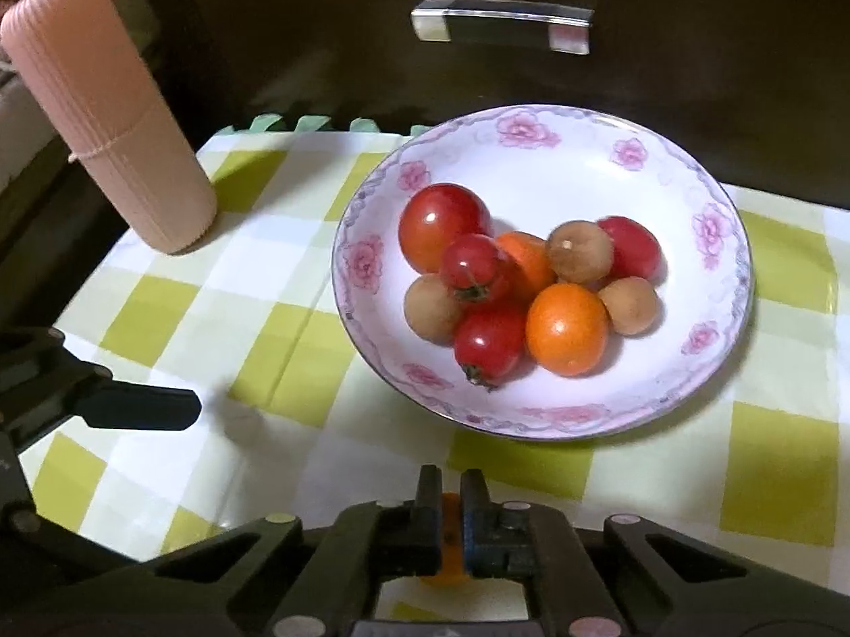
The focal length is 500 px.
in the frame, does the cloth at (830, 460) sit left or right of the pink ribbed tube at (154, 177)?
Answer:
Right
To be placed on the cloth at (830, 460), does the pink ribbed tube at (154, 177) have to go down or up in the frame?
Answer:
Down
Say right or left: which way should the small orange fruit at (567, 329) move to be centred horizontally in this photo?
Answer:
Left
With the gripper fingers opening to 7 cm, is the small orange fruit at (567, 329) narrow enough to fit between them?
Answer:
Yes
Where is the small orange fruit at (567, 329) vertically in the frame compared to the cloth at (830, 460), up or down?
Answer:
Up
